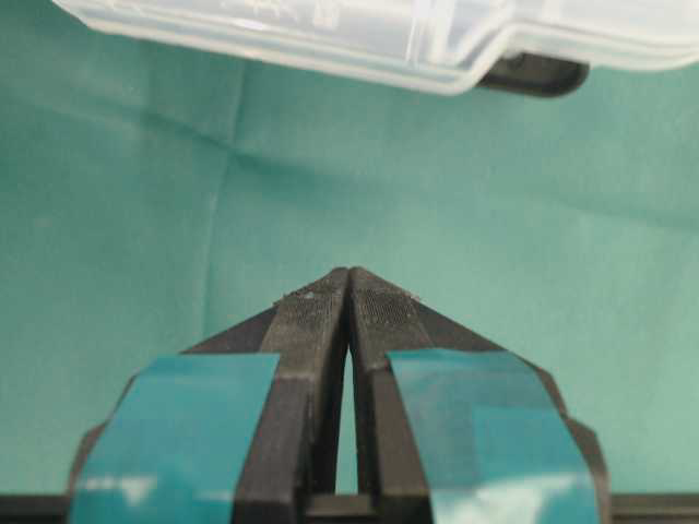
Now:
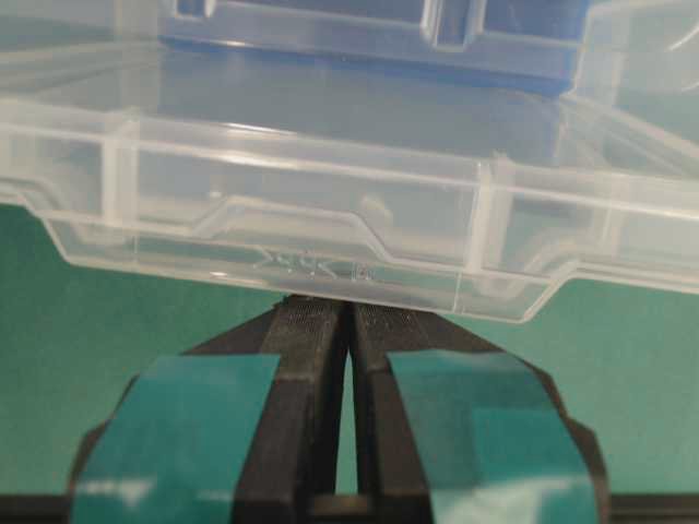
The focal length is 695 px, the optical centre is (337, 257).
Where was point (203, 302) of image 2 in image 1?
[178, 231]
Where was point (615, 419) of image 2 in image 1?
[582, 370]
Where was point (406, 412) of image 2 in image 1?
on the gripper
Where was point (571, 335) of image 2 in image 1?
[540, 280]
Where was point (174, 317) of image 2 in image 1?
[148, 245]
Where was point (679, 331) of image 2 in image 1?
[646, 279]
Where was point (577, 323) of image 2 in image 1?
[546, 267]
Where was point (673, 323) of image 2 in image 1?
[640, 271]
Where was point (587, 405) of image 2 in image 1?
[554, 354]
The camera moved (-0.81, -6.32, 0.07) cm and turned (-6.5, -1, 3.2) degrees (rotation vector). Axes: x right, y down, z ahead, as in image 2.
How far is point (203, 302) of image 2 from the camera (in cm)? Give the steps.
In image 1: (178, 231)
Lens distortion: small
Without the rotation = (178, 231) rotated by (6.5, 1, -3.2) degrees = (186, 160)
Disparity in y = 160 - 302 = -142 px
Pixels from centre = 160 - 257 = -97 px
Depth = (focal length × move down - pixels from centre × move ahead) / disparity = (695 × (-6.32) - (-97) × 0.07) / (-142) = (-4392.4 - (-6.79)) / (-142) = -4385.61 / (-142) = 30.9 cm
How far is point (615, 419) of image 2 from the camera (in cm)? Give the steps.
In image 1: (582, 370)
Lens distortion: small
Without the rotation = (582, 370) rotated by (6.5, 1, -3.2) degrees = (597, 277)
Disparity in y = 277 - 419 = -142 px
Pixels from centre = 277 - 257 = 20 px
Depth = (focal length × move down - pixels from centre × move ahead) / disparity = (695 × (-6.32) - 20 × 0.07) / (-142) = (-4392.4 - 1.4) / (-142) = -4393.8 / (-142) = 30.9 cm
